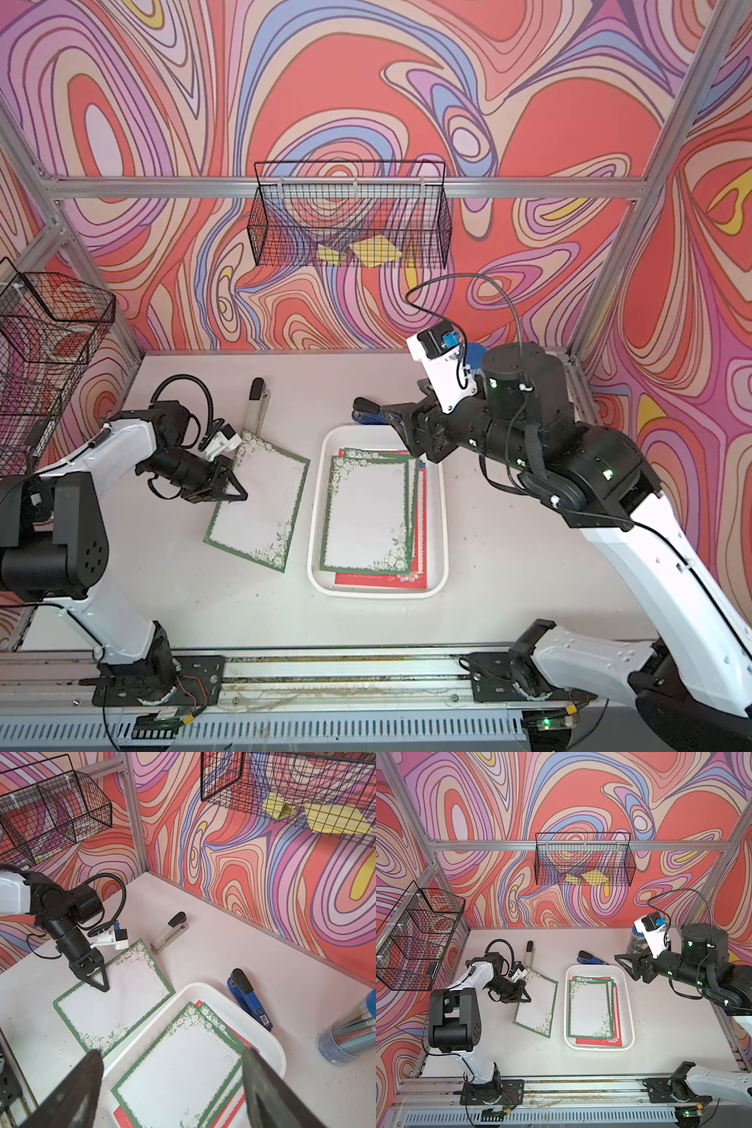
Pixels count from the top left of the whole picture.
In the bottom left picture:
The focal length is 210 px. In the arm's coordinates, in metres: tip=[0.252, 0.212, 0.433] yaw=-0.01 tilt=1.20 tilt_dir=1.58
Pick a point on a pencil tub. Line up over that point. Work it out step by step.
Pencil tub: at (371, 1025)
Going straight down, the gripper lands at: (184, 1124)
Gap right in the picture: about 0.298 m
Gap up in the picture: about 0.105 m
Picture right, in the arm's axes = (cos(yaw), sin(yaw)) = (cos(-0.01), sin(-0.01)) = (1.000, -0.010)
Picture up, in the arm's axes = (-sin(yaw), cos(yaw)) = (0.010, 1.000)
Move = gap right * picture right + gap up * picture up = 0.298 * (1.000, -0.010) + 0.105 * (0.010, 1.000) = (0.299, 0.102) m
Target = tip + move = (0.252, 0.212) + (0.299, 0.102) = (0.551, 0.314) m
Distance to move = sqrt(0.299^2 + 0.102^2) = 0.316 m
Lined up before the move (within 0.02 m)? 0.316 >= 0.02, so no
